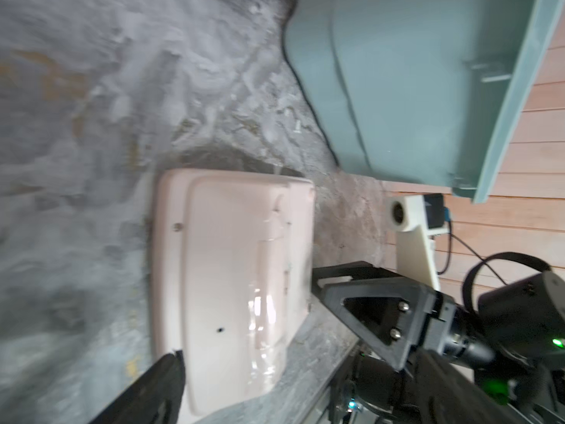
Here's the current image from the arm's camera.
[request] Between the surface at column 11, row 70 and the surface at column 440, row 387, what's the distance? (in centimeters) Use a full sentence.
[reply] The distance separating the surface at column 11, row 70 and the surface at column 440, row 387 is roughly 15.3 cm.
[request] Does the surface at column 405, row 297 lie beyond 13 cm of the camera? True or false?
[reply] True.
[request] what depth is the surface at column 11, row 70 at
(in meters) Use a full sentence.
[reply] From the lens, the surface at column 11, row 70 is about 0.078 m away.
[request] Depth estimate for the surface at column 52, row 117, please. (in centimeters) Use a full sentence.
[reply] Seen from the camera, the surface at column 52, row 117 lies at a depth of 8.6 cm.
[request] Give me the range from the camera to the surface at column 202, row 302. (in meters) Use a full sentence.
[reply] The surface at column 202, row 302 has a depth from the camera of 0.121 m.
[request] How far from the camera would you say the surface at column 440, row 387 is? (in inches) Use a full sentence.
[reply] The camera sees the surface at column 440, row 387 at a depth of 3.0 in.
